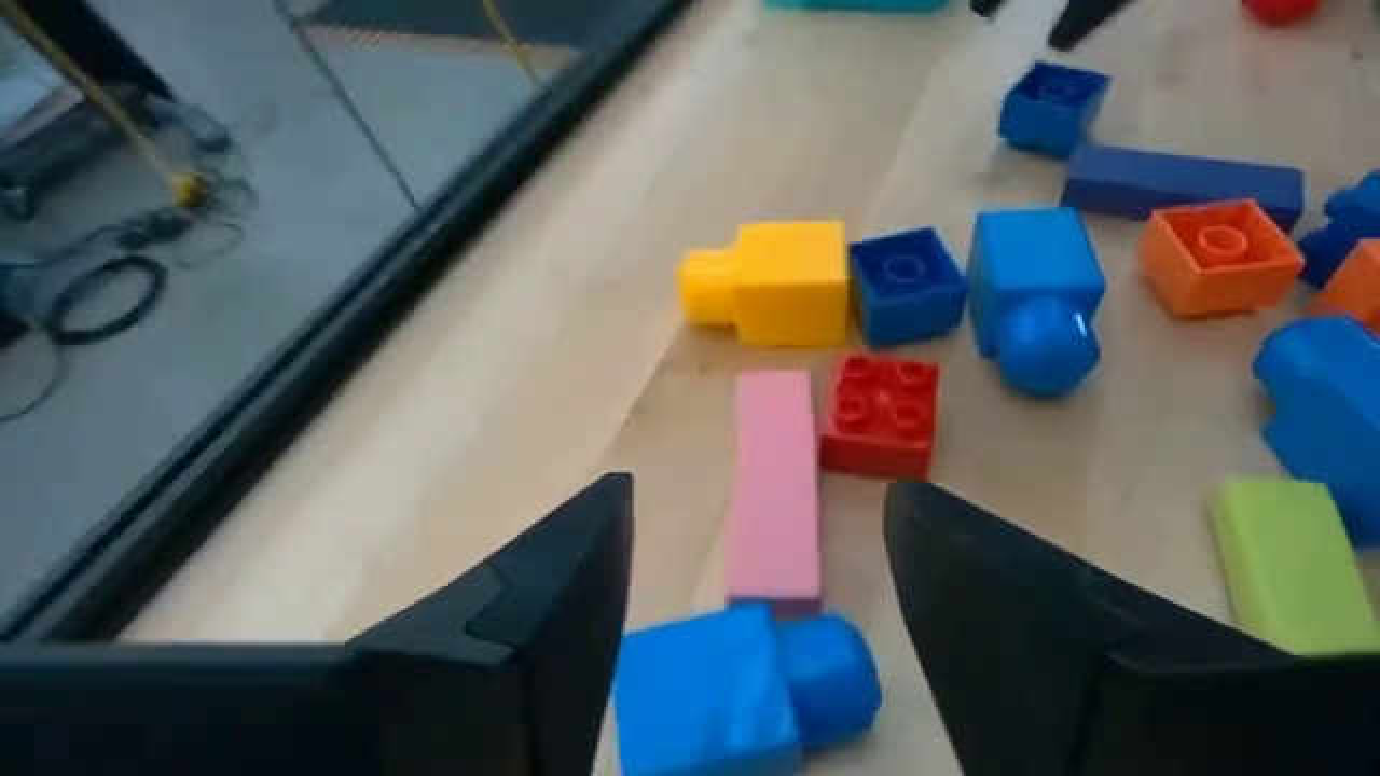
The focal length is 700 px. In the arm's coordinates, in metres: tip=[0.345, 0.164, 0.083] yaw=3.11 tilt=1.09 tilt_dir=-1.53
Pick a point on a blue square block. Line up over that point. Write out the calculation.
Blue square block: at (908, 279)
Going straight down, the gripper lands at: (778, 657)
Error right in the picture ~ 0.055 m
Error up in the picture ~ 0.131 m
Picture right, in the arm's axes = (cos(yaw), sin(yaw)) = (cos(3.11), sin(3.11)) = (-1.000, 0.032)
Picture up, in the arm's axes = (-sin(yaw), cos(yaw)) = (-0.032, -1.000)
Move = error right * picture right + error up * picture up = 0.055 * (-1.000, 0.032) + 0.131 * (-0.032, -1.000) = (-0.059, -0.129) m
Goal = tip + move = (0.345, 0.164) + (-0.059, -0.129) = (0.286, 0.035) m
Length of the move = sqrt((-0.059)**2 + (-0.129)**2) = 0.142 m
Already lined up (within 0.02 m)? 0.142 >= 0.02, so no
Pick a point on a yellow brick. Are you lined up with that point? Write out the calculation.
Yellow brick: at (764, 287)
Going straight down, the gripper lands at: (778, 657)
Error right in the picture ~ 0.005 m
Error up in the picture ~ 0.119 m
Picture right, in the arm's axes = (cos(yaw), sin(yaw)) = (cos(3.11), sin(3.11)) = (-1.000, 0.032)
Picture up, in the arm's axes = (-sin(yaw), cos(yaw)) = (-0.032, -1.000)
Move = error right * picture right + error up * picture up = 0.005 * (-1.000, 0.032) + 0.119 * (-0.032, -1.000) = (-0.009, -0.119) m
Goal = tip + move = (0.345, 0.164) + (-0.009, -0.119) = (0.336, 0.045) m
Length of the move = sqrt((-0.009)**2 + (-0.119)**2) = 0.119 m
Lined up (within 0.02 m)? 0.119 >= 0.02, so no
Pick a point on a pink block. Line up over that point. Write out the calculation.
Pink block: at (773, 518)
Going straight down, the gripper lands at: (778, 657)
Error right in the picture ~ 0.002 m
Error up in the picture ~ 0.044 m
Picture right, in the arm's axes = (cos(yaw), sin(yaw)) = (cos(3.11), sin(3.11)) = (-1.000, 0.032)
Picture up, in the arm's axes = (-sin(yaw), cos(yaw)) = (-0.032, -1.000)
Move = error right * picture right + error up * picture up = 0.002 * (-1.000, 0.032) + 0.044 * (-0.032, -1.000) = (-0.003, -0.044) m
Goal = tip + move = (0.345, 0.164) + (-0.003, -0.044) = (0.342, 0.120) m
Length of the move = sqrt((-0.003)**2 + (-0.044)**2) = 0.044 m
Already lined up (within 0.02 m)? 0.044 >= 0.02, so no
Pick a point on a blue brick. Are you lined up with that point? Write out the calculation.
Blue brick: at (1128, 182)
Going straight down, the gripper lands at: (778, 657)
Error right in the picture ~ 0.143 m
Error up in the picture ~ 0.171 m
Picture right, in the arm's axes = (cos(yaw), sin(yaw)) = (cos(3.11), sin(3.11)) = (-1.000, 0.032)
Picture up, in the arm's axes = (-sin(yaw), cos(yaw)) = (-0.032, -1.000)
Move = error right * picture right + error up * picture up = 0.143 * (-1.000, 0.032) + 0.171 * (-0.032, -1.000) = (-0.148, -0.166) m
Goal = tip + move = (0.345, 0.164) + (-0.148, -0.166) = (0.197, -0.002) m
Length of the move = sqrt((-0.148)**2 + (-0.166)**2) = 0.222 m
Lined up (within 0.02 m)? 0.222 >= 0.02, so no
